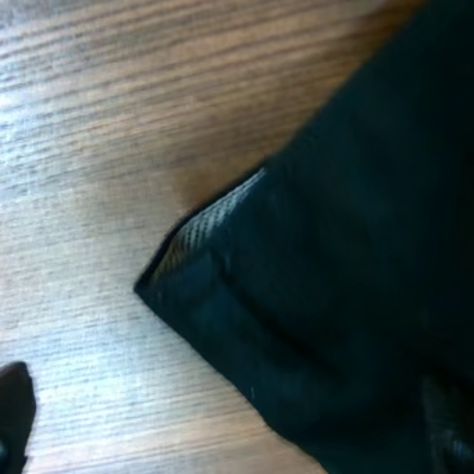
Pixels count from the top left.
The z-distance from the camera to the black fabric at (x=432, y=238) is 12.8 cm.
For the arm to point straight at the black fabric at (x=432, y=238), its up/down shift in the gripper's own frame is 1.2 cm up.
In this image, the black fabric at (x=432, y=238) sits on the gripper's right.
